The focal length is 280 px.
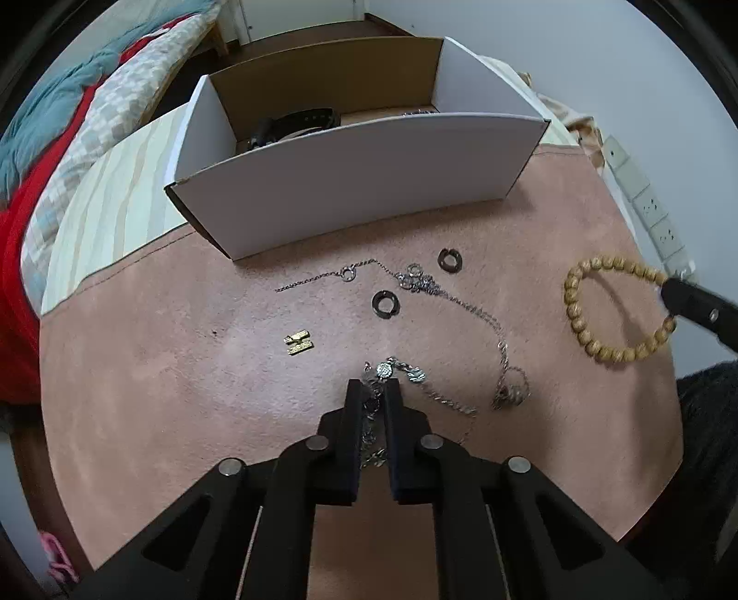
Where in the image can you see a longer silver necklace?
(461, 305)

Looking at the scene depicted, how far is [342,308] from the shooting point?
0.14 m

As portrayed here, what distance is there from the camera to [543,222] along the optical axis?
162 millimetres

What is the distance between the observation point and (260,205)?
115 millimetres

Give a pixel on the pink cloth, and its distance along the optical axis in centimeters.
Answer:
(185, 393), 12.9 centimeters

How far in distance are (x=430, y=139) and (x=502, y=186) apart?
0.07 meters

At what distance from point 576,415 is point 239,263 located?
218mm

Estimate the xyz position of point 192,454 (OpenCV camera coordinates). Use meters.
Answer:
(-0.098, 0.078, 0.119)

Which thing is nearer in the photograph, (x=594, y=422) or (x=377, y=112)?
(x=594, y=422)

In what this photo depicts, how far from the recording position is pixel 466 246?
0.15 metres

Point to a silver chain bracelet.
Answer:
(388, 369)

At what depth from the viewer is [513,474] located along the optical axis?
0.202ft

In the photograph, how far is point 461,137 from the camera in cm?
10.6

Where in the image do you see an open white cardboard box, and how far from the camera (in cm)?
[360, 176], 11.8 cm

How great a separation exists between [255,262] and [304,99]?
0.13 metres

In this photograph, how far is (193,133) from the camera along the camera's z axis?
0.10 m

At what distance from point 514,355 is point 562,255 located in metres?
0.08

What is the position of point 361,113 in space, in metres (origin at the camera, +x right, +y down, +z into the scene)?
(-0.008, -0.163, 0.189)

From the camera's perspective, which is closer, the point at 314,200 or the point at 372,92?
the point at 314,200

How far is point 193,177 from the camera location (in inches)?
3.30

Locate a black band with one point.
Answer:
(295,125)

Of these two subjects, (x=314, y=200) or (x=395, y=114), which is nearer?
(x=314, y=200)
